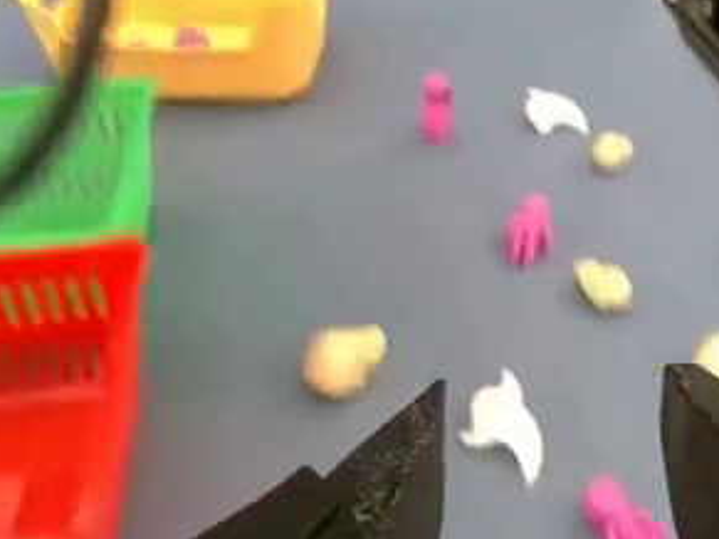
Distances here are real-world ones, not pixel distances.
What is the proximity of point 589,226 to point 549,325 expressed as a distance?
6.6 cm

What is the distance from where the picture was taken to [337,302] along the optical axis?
1.056 feet

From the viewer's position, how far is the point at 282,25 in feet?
1.353

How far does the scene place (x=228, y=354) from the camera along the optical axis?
305 mm

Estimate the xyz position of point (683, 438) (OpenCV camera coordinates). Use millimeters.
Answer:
(37, 20, 88)

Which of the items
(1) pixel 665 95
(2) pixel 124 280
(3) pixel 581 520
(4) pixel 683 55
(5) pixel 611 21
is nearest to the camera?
(3) pixel 581 520

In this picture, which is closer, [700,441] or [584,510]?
[700,441]

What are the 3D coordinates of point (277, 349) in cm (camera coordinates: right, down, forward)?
(-2.9, 3.0, 30.4)

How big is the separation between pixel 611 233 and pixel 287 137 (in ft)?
0.565

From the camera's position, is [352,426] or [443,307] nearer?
[352,426]

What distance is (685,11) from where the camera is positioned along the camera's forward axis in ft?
1.655

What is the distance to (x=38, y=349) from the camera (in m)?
0.285

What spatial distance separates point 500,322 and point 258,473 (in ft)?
0.350

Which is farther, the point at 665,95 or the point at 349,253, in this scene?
the point at 665,95

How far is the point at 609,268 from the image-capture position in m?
0.325

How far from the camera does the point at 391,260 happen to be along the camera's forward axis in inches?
13.31

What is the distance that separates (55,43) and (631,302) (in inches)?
12.49

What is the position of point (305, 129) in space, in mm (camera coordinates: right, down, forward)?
(-27, -72, 422)

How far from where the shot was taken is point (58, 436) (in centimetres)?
28.0

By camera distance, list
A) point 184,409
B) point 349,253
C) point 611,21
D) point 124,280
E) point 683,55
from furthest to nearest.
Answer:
point 611,21
point 683,55
point 349,253
point 184,409
point 124,280

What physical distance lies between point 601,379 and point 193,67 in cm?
26.6

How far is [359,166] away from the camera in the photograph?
39.3 centimetres
